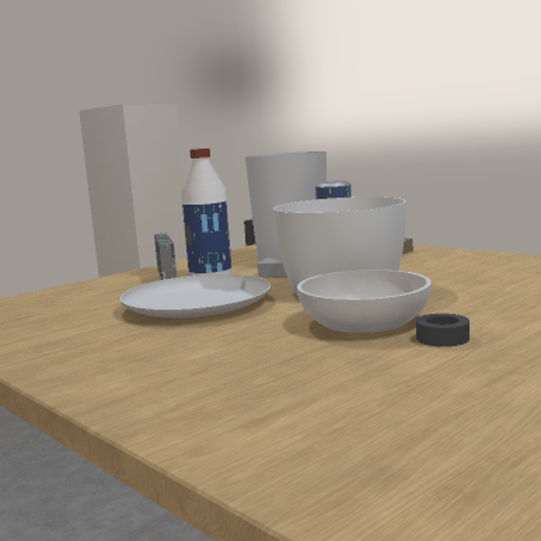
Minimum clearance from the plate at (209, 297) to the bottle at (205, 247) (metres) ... 0.035
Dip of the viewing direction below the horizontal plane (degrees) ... 11
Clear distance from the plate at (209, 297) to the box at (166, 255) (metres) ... 0.056
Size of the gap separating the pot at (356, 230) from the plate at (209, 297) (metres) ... 0.026
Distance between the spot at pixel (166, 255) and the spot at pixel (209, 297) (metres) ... 0.153
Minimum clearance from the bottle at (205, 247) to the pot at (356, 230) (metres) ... 0.106
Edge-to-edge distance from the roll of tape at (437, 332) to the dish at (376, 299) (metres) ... 0.011
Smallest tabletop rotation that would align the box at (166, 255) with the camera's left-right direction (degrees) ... 77
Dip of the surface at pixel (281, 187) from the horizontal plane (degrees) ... 87
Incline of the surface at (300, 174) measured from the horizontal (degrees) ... 88
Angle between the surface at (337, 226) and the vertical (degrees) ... 3
